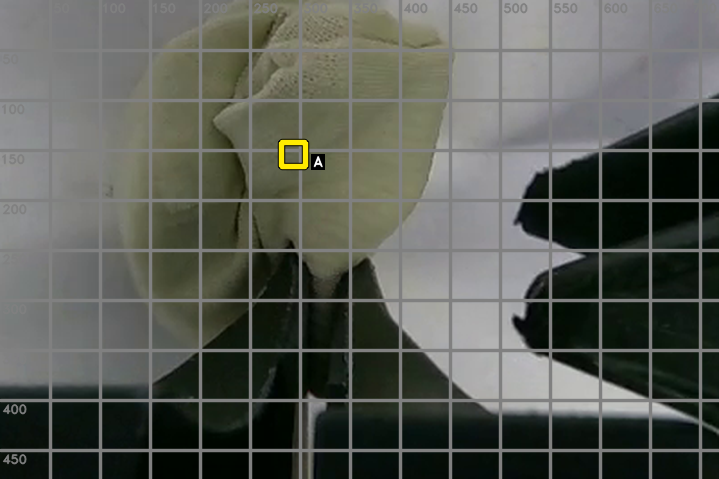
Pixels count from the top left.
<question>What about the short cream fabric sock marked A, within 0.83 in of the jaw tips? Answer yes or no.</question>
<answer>No</answer>
